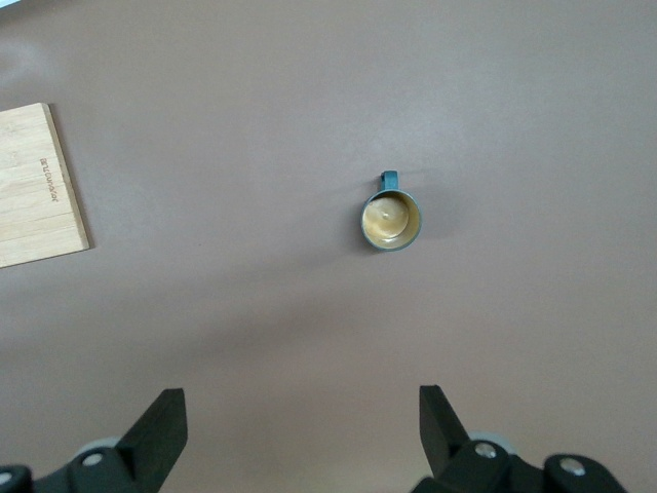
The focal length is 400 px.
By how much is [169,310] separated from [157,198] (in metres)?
0.19

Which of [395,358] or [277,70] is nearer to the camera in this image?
[277,70]

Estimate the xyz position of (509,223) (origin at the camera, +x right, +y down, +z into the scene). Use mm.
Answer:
(277, -38, 613)

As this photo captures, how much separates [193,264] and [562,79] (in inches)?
24.89

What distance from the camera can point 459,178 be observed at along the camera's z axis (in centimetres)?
60.7

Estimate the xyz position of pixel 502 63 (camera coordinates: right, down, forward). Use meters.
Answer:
(0.252, -0.272, 0.578)

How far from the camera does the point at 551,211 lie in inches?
23.85

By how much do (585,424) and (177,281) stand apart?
0.72 m

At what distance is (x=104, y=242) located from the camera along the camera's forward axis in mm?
655

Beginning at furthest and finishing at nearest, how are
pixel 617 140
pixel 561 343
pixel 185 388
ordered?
pixel 185 388, pixel 561 343, pixel 617 140

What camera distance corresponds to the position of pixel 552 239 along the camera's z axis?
0.61 m

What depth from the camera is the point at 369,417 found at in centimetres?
67.5

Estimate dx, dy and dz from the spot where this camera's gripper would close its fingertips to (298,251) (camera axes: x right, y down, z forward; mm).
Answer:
(-42, -55, 475)

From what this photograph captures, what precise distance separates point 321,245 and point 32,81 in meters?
0.53

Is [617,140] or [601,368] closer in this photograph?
[617,140]

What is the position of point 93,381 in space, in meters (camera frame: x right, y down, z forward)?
(-0.419, 0.236, 0.695)

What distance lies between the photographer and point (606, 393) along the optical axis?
2.113ft

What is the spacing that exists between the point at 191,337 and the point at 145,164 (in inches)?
11.56

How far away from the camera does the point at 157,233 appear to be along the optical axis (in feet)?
2.12

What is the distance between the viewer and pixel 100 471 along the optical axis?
0.10 metres

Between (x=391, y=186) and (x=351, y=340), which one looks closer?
(x=391, y=186)

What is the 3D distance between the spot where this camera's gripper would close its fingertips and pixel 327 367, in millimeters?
521

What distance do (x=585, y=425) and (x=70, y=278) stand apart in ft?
2.95

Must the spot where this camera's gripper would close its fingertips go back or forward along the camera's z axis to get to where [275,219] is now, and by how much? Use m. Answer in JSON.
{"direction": "forward", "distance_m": 0.469}

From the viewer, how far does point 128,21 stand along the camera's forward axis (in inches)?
23.63

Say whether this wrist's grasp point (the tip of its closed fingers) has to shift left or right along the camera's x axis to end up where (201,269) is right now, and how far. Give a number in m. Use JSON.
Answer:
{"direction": "left", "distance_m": 0.202}

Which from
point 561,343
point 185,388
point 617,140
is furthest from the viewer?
point 185,388
